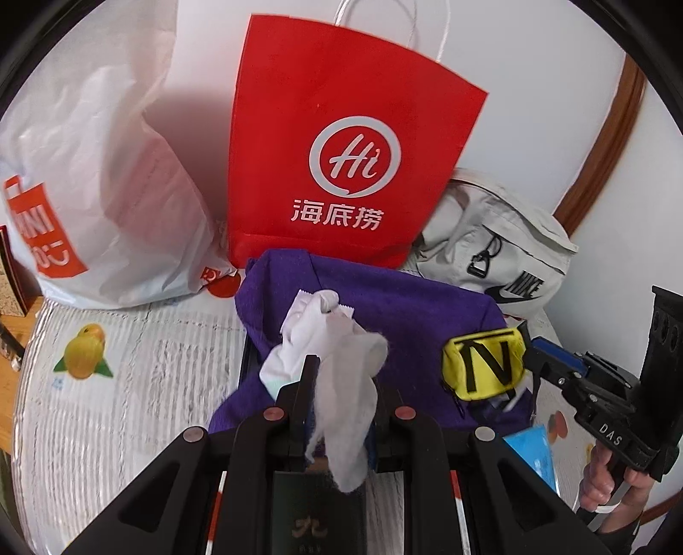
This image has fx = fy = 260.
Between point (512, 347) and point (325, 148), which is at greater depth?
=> point (512, 347)
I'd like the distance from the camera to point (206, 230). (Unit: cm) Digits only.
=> 24.6
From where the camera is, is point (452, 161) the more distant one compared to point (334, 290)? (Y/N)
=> N
